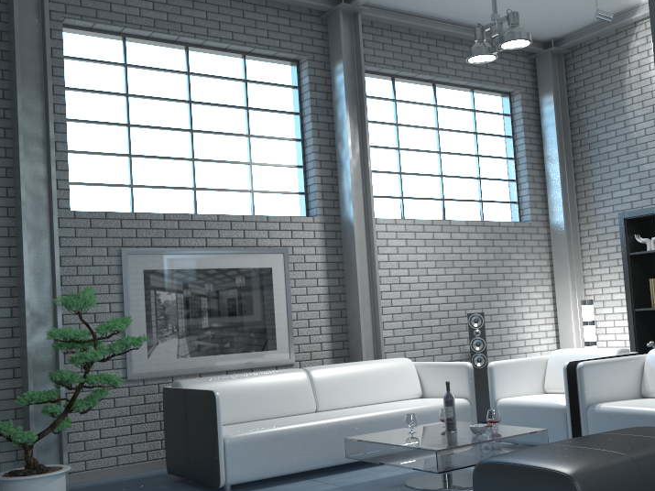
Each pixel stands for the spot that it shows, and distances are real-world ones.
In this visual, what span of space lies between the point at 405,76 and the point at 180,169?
2721 millimetres

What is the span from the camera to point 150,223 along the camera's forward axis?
255 inches

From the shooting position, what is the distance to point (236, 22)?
23.4 feet

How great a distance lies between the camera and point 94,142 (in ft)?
21.4

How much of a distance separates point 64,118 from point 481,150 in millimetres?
4540

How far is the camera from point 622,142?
8.51 m

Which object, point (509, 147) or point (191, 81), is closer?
point (191, 81)

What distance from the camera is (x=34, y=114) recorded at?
231 inches

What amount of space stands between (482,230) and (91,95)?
13.5 feet

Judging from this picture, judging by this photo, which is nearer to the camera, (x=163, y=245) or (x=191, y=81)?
(x=163, y=245)

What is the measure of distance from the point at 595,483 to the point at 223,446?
2.47 m

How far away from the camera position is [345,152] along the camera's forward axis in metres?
7.31

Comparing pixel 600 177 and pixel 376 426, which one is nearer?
pixel 376 426

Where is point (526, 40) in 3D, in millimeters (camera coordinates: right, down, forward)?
(1577, -1622, 6442)

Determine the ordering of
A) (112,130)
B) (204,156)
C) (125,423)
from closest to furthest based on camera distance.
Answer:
(125,423) < (112,130) < (204,156)

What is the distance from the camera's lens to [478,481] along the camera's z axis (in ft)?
12.7

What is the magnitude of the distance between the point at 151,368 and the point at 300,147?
98.4 inches

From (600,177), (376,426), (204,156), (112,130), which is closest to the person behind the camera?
(376,426)

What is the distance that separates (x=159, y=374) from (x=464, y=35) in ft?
15.1

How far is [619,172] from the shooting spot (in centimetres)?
853

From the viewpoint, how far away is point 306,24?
24.7ft

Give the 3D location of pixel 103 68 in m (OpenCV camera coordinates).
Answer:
(-1.80, -1.42, 6.63)

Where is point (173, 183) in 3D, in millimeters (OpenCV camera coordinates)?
(-1284, -515, 6842)
